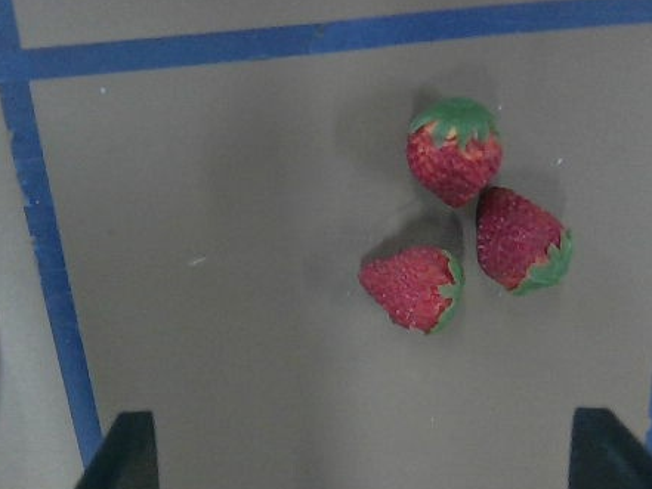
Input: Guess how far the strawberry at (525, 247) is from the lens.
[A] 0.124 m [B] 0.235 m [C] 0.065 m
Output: B
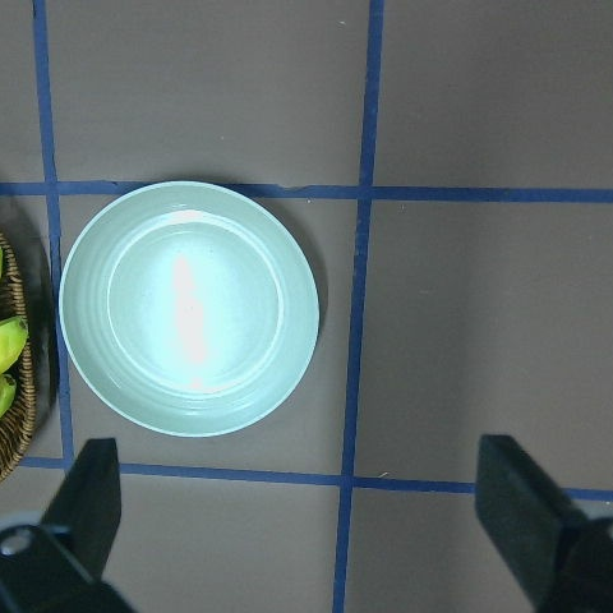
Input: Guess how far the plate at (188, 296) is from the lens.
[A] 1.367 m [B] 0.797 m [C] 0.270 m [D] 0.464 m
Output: D
